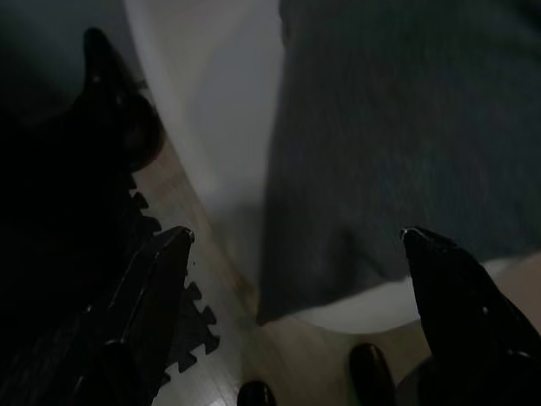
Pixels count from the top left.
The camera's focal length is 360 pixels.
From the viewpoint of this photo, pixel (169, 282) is 9.0 cm away.
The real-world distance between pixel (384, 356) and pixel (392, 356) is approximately 1.4 cm.
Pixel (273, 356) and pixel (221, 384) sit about 10.3 cm from each other.
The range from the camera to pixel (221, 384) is 61.8 cm.
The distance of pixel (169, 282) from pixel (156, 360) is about 1.8 cm.
